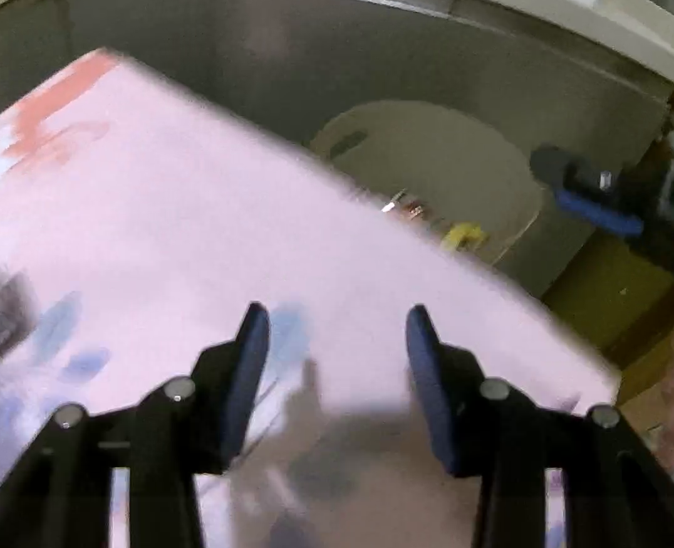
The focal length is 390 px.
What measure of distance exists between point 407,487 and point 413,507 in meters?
0.01

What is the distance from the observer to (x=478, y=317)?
215mm

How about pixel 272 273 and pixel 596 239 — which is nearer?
pixel 272 273

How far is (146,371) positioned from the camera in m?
0.18

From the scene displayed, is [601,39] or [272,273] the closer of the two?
[272,273]

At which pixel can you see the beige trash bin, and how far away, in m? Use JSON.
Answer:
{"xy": [430, 155], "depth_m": 0.414}

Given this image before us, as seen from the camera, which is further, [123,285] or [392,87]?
[392,87]

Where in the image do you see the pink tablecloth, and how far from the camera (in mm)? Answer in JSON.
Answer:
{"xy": [155, 231], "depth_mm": 223}

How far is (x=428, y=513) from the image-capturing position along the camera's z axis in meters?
0.16

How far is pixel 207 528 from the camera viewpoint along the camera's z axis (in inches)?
5.61

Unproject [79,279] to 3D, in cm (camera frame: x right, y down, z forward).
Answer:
(-15.5, 0.8, 19.7)

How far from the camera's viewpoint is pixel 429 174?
1.396 feet

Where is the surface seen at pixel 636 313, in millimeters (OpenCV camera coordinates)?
(451, 75, 455)

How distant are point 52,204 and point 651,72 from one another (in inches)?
27.64

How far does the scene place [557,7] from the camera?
1.105 feet

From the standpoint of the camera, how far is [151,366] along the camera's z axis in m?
0.18

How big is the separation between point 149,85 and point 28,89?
528 millimetres

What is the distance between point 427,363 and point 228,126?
248 millimetres

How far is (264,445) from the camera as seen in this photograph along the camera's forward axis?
6.67 inches
